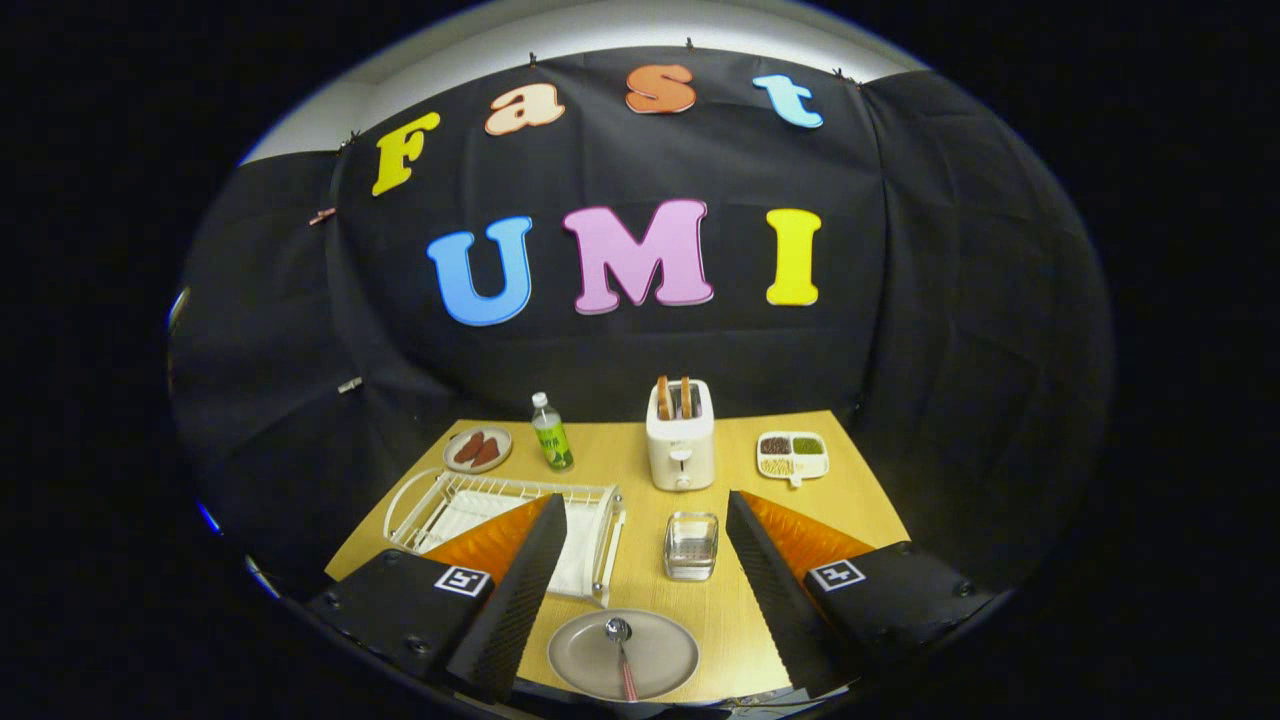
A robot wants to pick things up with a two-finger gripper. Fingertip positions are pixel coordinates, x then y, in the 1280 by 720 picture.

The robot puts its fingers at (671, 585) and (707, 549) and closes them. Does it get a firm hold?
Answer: No

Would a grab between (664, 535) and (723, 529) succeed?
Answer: Yes

